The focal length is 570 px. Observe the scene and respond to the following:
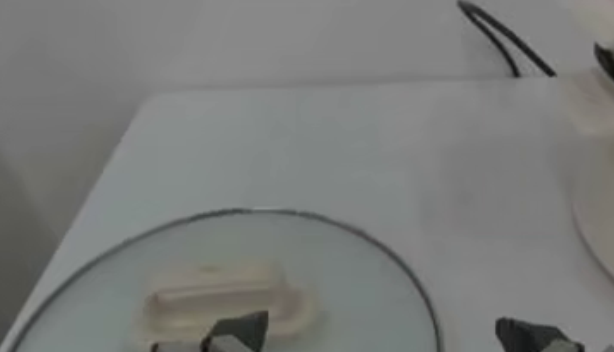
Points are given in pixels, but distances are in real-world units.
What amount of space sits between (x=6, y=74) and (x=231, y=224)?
389 mm

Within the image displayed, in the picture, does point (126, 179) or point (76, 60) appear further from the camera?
point (76, 60)

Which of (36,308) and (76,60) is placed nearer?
(36,308)

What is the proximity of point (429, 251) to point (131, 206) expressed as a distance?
26.5cm

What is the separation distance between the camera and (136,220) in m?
0.50

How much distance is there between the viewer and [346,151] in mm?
574

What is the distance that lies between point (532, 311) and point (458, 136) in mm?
243

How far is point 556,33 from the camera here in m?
0.66

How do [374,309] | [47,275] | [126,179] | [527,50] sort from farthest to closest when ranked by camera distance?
[527,50] > [126,179] > [47,275] > [374,309]

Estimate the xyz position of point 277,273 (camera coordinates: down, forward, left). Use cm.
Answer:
(6.0, 35.0, 1.7)

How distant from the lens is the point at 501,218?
0.48 m

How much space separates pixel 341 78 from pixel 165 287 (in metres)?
0.41

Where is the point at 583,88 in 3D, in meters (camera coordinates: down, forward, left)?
(-0.060, 0.373, -0.190)

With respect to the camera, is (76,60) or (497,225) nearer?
(497,225)

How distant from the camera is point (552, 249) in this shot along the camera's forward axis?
439 millimetres

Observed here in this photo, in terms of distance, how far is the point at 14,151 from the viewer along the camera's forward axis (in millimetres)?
741

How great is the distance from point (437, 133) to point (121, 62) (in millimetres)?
374

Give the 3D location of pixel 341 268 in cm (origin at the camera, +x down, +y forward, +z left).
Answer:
(7.1, 43.2, -2.7)

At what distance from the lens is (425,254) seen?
1.462 ft

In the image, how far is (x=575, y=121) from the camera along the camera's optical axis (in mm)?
353

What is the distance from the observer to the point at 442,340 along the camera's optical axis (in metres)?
0.37

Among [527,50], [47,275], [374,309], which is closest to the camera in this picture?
[374,309]

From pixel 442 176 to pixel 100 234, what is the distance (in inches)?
12.14
